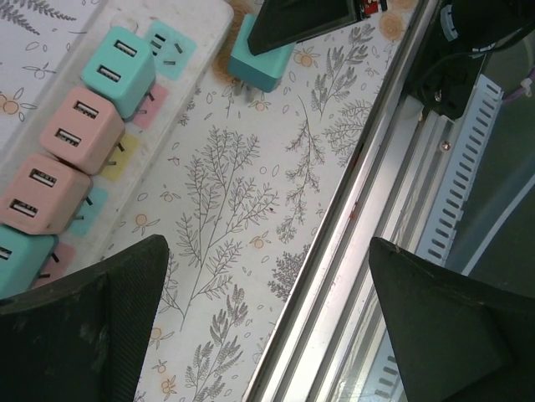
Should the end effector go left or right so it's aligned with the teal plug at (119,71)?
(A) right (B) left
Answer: (B) left
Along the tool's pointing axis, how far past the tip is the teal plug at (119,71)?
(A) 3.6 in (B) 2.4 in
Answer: (A) 3.6 in
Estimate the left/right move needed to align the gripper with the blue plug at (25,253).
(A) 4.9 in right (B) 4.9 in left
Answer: (B) 4.9 in left
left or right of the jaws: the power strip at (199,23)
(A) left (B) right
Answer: (A) left
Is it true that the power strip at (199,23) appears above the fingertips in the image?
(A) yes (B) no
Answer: (A) yes
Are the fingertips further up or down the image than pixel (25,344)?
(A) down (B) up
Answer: (B) up
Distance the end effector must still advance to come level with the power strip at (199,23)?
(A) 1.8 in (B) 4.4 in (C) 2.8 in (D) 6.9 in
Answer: (D) 6.9 in
